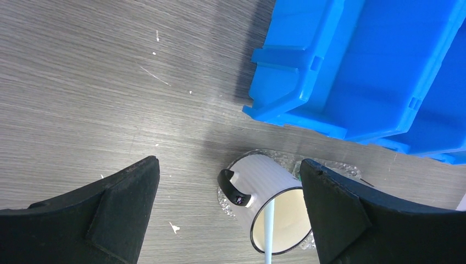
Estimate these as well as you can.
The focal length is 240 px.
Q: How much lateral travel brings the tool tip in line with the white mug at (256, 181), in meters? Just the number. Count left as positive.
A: -0.028
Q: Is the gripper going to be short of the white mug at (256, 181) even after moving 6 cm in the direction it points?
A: Nope
